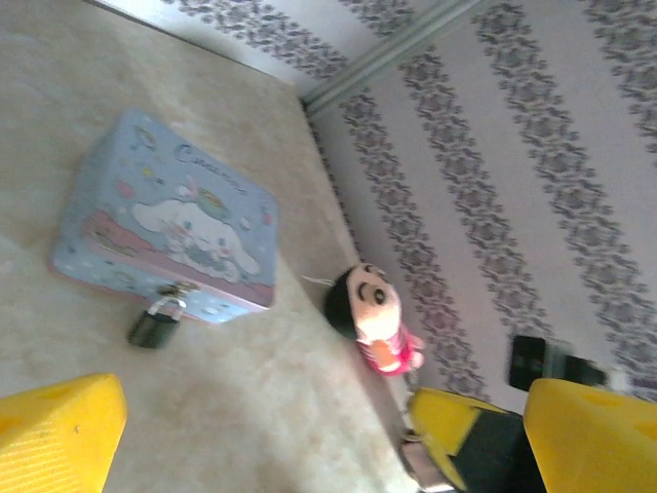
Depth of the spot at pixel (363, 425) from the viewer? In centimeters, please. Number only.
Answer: 55
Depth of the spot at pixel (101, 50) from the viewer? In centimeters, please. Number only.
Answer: 41
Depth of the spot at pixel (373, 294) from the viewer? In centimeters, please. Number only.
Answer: 53
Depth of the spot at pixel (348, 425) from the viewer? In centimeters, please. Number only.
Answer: 53
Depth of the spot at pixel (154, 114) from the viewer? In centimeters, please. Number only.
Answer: 44
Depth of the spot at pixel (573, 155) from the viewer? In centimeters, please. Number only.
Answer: 60
